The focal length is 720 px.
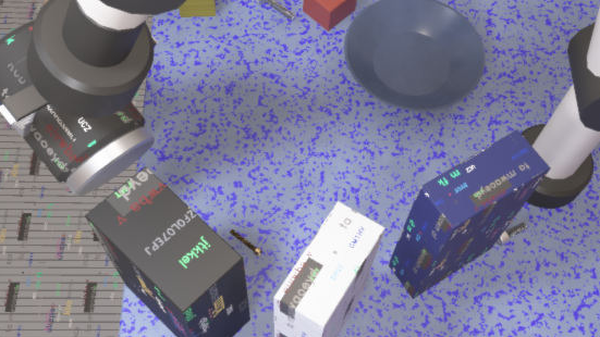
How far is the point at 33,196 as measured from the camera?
60.44 inches

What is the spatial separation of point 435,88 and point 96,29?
15.84 inches

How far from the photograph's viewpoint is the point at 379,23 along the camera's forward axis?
78.6cm

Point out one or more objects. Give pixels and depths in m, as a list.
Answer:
- block (330, 0): 0.769 m
- box (173, 263): 0.496 m

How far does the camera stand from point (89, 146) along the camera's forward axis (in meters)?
0.577

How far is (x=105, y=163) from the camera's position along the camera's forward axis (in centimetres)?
58.1

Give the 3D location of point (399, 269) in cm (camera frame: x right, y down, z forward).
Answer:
(9.0, 9.2, 64.5)

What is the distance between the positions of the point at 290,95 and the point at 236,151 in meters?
0.087

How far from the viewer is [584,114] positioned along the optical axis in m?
0.556

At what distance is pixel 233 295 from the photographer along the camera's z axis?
54.4 cm

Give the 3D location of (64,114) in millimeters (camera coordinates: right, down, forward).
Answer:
(-186, -42, 576)

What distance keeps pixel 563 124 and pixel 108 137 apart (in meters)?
0.383

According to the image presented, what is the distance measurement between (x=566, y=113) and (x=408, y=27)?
0.242 m

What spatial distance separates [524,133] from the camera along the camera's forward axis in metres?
0.701

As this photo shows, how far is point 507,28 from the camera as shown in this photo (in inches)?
31.66
